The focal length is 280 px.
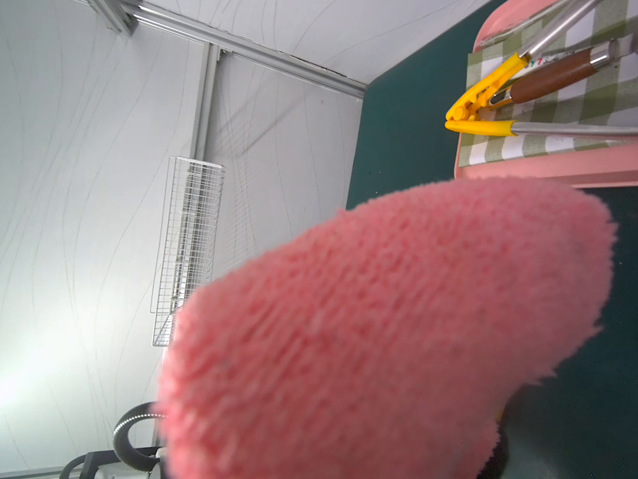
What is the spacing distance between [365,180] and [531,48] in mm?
423

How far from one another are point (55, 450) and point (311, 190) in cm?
84.7

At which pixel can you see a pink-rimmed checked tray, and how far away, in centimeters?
[572,169], 24.9 centimeters

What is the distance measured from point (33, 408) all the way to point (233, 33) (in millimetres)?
914

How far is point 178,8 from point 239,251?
20.26 inches

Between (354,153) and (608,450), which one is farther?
(354,153)

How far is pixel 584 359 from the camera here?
23.1 cm

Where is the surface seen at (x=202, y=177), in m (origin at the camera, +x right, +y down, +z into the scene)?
(-0.278, -0.141, 0.684)

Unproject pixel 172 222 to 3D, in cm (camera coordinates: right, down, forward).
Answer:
(-34.8, -4.0, 68.5)

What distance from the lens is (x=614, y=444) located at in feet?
0.685

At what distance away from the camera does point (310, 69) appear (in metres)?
0.713

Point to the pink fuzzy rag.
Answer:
(377, 334)

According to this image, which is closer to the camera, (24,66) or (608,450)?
(608,450)

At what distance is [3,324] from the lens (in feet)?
2.078

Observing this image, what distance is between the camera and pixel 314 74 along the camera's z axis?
718mm

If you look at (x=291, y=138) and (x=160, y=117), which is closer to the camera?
(x=160, y=117)

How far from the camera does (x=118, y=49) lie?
1.989ft

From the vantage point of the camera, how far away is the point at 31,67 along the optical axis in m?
0.573

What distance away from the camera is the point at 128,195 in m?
0.658
